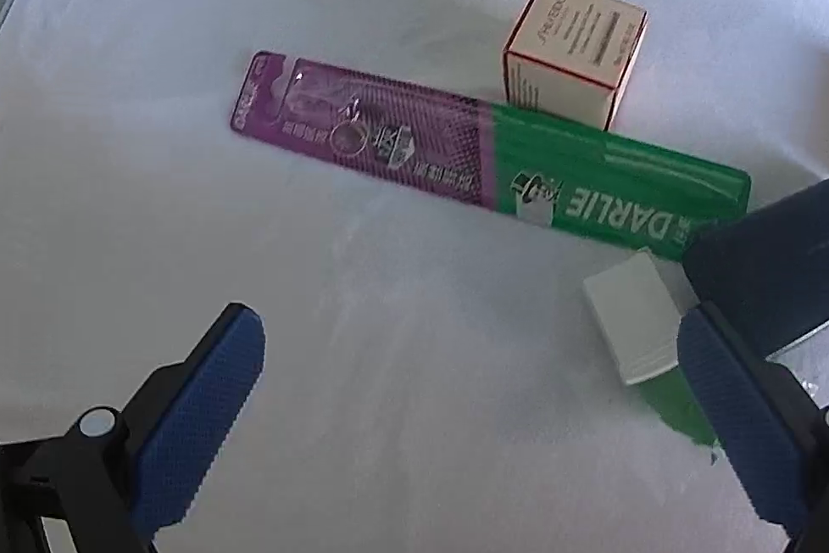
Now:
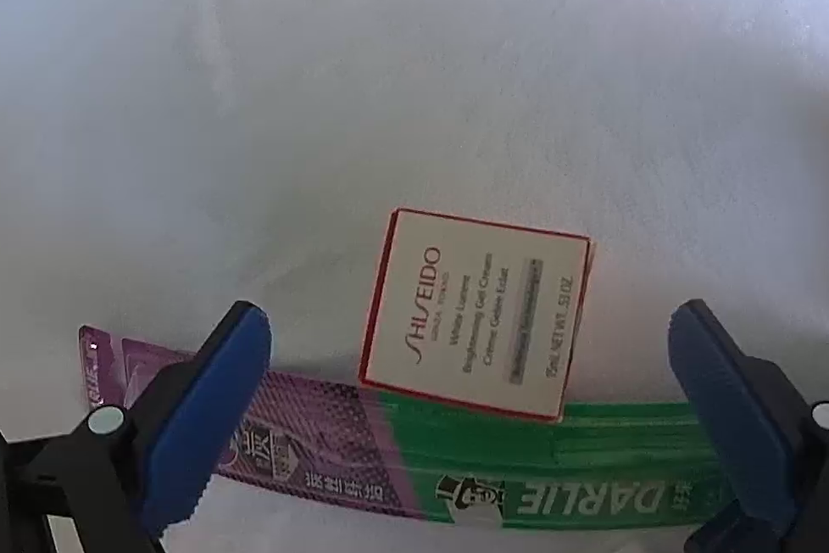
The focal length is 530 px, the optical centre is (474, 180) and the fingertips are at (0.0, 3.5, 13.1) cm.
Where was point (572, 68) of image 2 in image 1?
out of view
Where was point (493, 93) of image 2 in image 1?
out of view
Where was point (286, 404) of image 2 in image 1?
[420, 106]
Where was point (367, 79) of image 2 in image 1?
out of view
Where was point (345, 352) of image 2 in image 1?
[470, 80]
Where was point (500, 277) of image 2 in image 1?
[596, 15]
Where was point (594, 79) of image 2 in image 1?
out of view
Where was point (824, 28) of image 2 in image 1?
out of view
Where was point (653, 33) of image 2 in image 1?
out of view
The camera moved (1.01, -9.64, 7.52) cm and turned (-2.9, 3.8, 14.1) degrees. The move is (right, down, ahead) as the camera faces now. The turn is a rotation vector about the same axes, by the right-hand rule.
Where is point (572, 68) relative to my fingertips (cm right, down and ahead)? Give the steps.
Same point in image 1: out of view, so can't triangulate
Depth by eye ≈ 16.0 cm
Right of the camera ≈ 3.1 cm
Down from the camera ≈ -3.5 cm
Offset = (right, down, depth) - fingertips = (3.1, -3.5, 16.0) - (0.0, 3.5, 13.1) = (3.1, -7.0, 2.9) cm
Would the fingertips close on that exact spot? no
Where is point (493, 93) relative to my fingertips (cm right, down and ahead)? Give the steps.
Same point in image 1: out of view, so can't triangulate
Depth by eye ≈ 16.0 cm
Right of the camera = (x - centre x) × depth / focal length = (493 - 474) × 16.0 / 530 = 0.6 cm
Down from the camera = (y - centre y) × depth / focal length = (93 - 180) × 16.0 / 530 = -2.6 cm
Offset = (right, down, depth) - fingertips = (0.6, -2.6, 16.0) - (0.0, 3.5, 13.1) = (0.6, -6.1, 2.9) cm
Would the fingertips close on that exact spot? no
